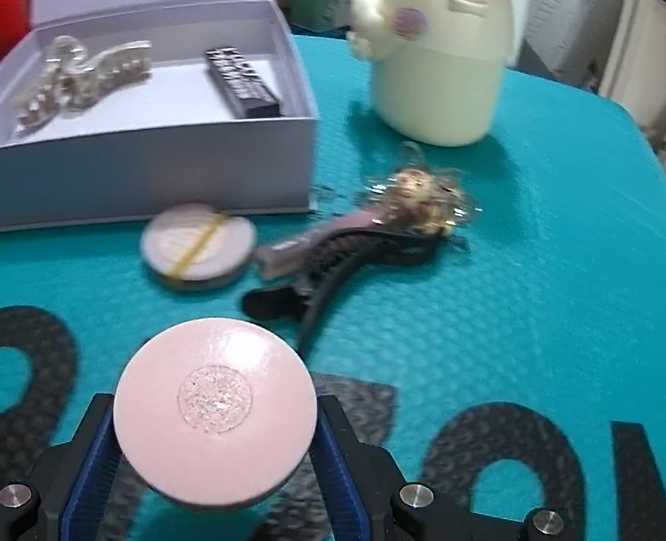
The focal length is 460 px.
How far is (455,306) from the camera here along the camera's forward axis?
221mm

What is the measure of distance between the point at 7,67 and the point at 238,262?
26.3 centimetres

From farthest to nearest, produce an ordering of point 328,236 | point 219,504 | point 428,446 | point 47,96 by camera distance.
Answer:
point 47,96
point 328,236
point 428,446
point 219,504

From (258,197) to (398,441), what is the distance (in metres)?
0.141

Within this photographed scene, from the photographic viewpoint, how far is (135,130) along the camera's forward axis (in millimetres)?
197

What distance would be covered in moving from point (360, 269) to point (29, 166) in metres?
0.176

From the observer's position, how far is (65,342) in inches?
7.03

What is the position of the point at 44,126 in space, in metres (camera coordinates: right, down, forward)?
(-0.212, -0.113, 0.290)

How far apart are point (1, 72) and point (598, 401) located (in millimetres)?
434

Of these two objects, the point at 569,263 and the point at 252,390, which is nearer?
the point at 252,390

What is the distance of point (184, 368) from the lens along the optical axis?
0.106 metres

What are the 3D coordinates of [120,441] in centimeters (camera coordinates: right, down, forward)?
(-4.6, 3.9, 9.1)

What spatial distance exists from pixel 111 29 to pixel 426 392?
37.6 cm

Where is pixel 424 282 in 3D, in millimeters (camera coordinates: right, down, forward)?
(46, 6, 229)

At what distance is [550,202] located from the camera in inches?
11.49

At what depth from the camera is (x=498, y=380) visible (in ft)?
0.644

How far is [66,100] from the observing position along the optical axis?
0.316 m

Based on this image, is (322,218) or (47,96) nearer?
(322,218)

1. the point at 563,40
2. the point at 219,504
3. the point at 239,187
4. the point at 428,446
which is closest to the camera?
the point at 219,504

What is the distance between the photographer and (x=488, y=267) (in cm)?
24.2

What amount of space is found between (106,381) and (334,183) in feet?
0.557

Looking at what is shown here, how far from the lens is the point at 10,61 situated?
0.270m

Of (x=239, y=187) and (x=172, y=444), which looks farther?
(x=239, y=187)
